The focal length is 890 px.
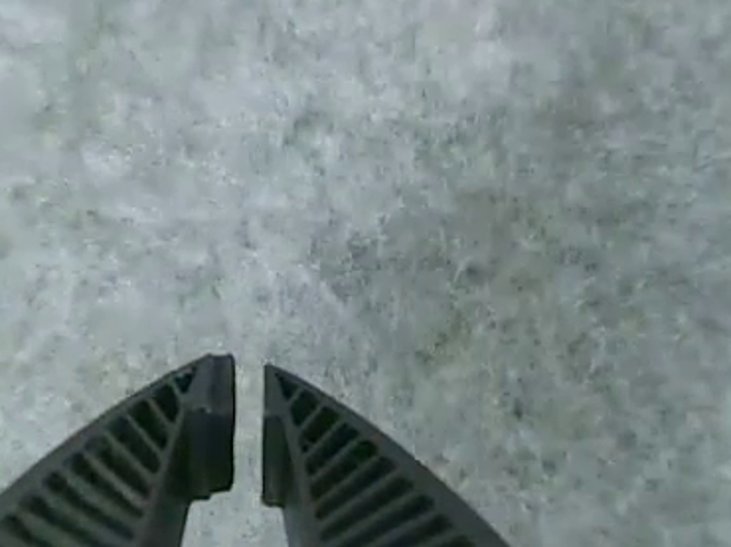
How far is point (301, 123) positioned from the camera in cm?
21.2

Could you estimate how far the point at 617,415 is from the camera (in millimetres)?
203

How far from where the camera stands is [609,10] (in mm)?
219

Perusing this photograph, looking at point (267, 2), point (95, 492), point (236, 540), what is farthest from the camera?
point (267, 2)

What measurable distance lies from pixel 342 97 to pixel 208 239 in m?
0.047

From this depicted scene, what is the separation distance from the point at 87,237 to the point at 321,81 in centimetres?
6.7

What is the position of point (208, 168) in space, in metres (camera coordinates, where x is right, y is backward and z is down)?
(-0.037, -0.209, -0.025)

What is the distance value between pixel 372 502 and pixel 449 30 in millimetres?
142

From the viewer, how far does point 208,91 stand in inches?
8.34

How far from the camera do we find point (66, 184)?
0.679 feet

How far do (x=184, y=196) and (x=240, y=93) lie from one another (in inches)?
1.12

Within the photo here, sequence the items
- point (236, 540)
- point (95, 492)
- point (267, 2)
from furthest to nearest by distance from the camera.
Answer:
point (267, 2)
point (236, 540)
point (95, 492)

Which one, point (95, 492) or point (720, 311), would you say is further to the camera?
point (720, 311)

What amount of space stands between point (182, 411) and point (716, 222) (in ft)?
0.472

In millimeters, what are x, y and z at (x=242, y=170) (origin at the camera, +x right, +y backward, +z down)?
(-29, -209, -24)

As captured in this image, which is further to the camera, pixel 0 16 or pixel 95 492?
pixel 0 16

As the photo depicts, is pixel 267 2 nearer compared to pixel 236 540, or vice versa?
pixel 236 540

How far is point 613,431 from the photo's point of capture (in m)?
0.203

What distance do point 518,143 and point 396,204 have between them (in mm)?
33

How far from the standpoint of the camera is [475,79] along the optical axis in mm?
215

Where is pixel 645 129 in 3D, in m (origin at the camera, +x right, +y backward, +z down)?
(0.066, -0.215, -0.034)

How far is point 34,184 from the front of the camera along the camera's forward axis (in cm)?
20.7

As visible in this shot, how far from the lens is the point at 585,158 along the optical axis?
213 millimetres
